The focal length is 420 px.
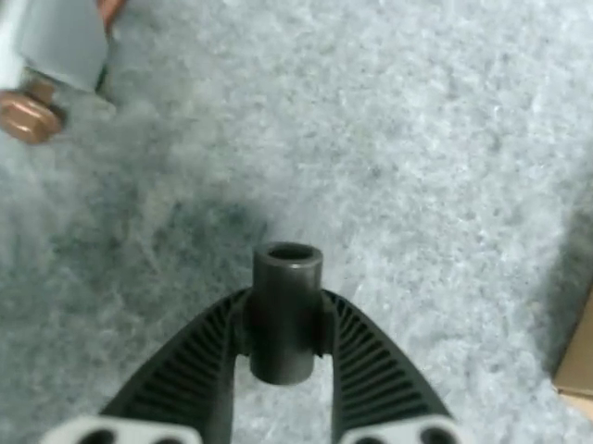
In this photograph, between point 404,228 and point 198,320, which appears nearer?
point 198,320

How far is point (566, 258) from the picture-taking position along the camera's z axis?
7.06 inches

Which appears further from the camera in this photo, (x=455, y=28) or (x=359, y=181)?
(x=455, y=28)

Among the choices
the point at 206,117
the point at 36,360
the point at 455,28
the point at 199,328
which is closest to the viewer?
the point at 199,328

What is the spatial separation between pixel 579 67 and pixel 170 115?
20.1 cm

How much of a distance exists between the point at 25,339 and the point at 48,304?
0.011 m

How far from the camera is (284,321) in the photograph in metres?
0.110

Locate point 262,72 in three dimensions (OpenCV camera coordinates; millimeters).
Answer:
(-18, -59, 165)

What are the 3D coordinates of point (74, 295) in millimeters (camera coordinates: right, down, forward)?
(-72, 23, 129)

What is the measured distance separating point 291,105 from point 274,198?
3.9cm

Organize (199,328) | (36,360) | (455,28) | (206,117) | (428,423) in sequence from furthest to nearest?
(455,28) > (206,117) > (36,360) > (199,328) > (428,423)

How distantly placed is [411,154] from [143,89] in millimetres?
107

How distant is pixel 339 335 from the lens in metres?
0.106

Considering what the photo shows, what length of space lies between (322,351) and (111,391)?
2.57 inches

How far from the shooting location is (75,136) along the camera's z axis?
0.464 ft

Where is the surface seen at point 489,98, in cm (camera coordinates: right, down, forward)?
(8.3, -5.7, 19.1)

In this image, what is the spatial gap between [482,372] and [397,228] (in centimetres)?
6.2

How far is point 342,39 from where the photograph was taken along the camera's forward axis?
0.588 feet

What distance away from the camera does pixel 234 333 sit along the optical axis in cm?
10.9

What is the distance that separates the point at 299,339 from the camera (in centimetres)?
11.2

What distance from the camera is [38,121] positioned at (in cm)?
12.9

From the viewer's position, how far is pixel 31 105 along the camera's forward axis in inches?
4.98

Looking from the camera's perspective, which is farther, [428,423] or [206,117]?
[206,117]
